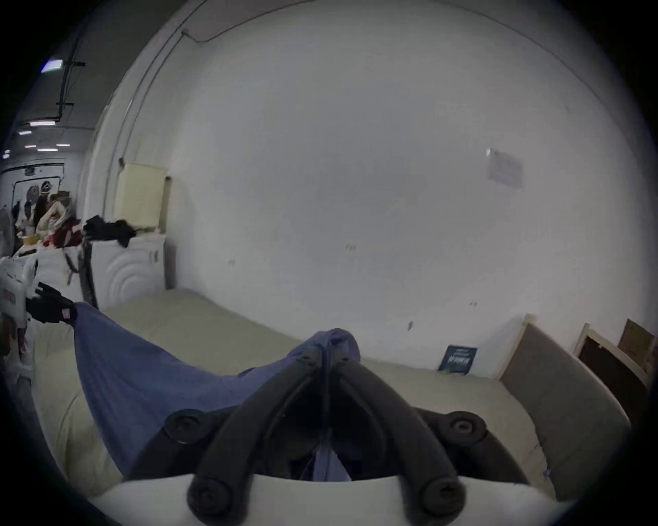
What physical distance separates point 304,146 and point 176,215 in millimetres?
1104

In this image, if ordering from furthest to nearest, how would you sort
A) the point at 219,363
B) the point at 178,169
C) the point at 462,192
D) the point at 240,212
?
1. the point at 178,169
2. the point at 240,212
3. the point at 462,192
4. the point at 219,363

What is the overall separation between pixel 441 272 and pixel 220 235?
1191mm

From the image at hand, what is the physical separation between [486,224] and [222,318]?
137.6 centimetres

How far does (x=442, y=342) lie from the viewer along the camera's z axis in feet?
2.564

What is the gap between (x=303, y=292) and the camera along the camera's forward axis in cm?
92.8

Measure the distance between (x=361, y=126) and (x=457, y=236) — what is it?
65.9 cm

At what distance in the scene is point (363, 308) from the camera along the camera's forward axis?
0.862m

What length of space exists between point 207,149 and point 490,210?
167.6 cm

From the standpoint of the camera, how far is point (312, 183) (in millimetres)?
853

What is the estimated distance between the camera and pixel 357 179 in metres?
0.797

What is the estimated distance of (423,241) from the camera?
75.9 centimetres

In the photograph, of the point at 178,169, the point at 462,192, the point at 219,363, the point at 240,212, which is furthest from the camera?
the point at 178,169

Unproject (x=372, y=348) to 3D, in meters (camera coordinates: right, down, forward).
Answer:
(0.210, 0.413, 0.871)

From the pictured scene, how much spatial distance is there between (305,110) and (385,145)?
468 millimetres

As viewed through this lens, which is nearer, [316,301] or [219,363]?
[219,363]

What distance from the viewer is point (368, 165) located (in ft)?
2.547

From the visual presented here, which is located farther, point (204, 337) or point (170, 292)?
point (170, 292)

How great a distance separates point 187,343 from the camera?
635 mm

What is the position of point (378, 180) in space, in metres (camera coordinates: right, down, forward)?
(0.213, -0.357, 0.775)

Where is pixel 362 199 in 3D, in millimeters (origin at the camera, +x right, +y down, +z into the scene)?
(143, -275, 805)

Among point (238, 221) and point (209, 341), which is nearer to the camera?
point (209, 341)

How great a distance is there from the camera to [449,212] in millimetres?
711
